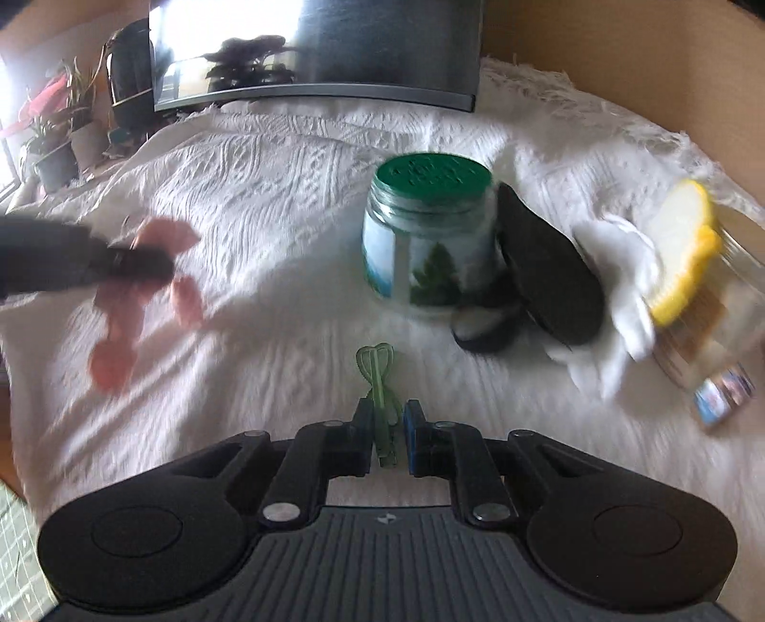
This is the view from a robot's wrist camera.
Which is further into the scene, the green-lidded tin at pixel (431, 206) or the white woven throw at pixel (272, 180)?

I think the white woven throw.

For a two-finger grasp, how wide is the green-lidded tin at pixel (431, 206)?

Best guess: 7.1 centimeters.

